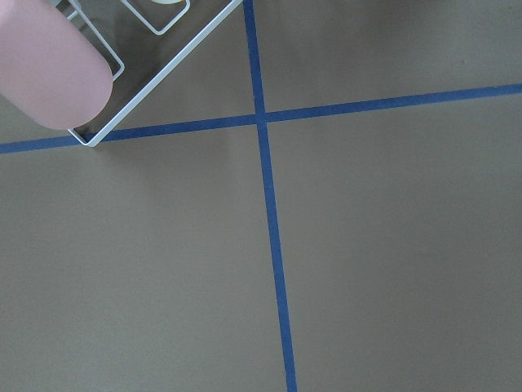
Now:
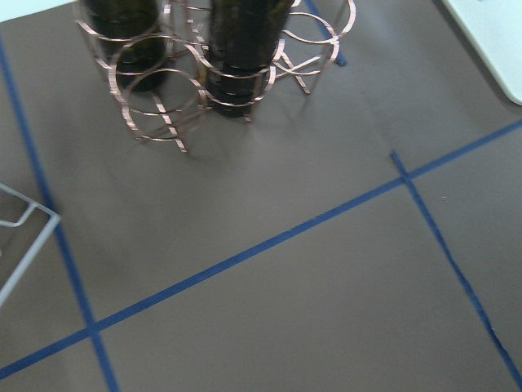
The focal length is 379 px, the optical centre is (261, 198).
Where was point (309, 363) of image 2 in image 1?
[464, 230]
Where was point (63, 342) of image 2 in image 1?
[231, 120]
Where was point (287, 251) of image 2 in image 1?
[485, 109]
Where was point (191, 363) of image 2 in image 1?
[345, 184]
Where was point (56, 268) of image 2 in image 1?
[242, 44]
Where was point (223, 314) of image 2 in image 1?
[393, 149]
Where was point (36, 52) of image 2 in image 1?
out of view
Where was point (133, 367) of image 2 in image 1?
[289, 167]
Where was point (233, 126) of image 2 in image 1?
out of view
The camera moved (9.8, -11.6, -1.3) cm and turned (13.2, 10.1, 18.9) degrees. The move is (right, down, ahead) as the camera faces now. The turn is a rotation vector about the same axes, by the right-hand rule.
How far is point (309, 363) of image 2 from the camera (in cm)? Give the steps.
Match in image 1: (464, 230)
Lens distortion: small
Without the rotation = (464, 230) rotated by (-13.2, -10.1, -18.9) degrees = (403, 259)
Disparity in y = 259 - 363 = -104 px
Pixels from centre = 259 - 198 = 61 px
Depth = (focal length · move down - pixels from centre · move ahead) / disparity = (379 · (-11.6) - 61 · (-1.3)) / (-104) = (-4396.4 - (-79.3)) / (-104) = -4317.1 / (-104) = 41.5 cm
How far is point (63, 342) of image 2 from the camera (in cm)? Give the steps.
Match in image 1: (231, 120)
Lens distortion: small
Without the rotation = (231, 120) rotated by (-13.2, -10.1, -18.9) degrees = (154, 231)
Disparity in y = 231 - 342 = -111 px
Pixels from centre = 231 - 198 = 33 px
Depth = (focal length · move down - pixels from centre · move ahead) / disparity = (379 · (-11.6) - 33 · (-1.3)) / (-111) = (-4396.4 - (-42.9)) / (-111) = -4353.5 / (-111) = 39.2 cm
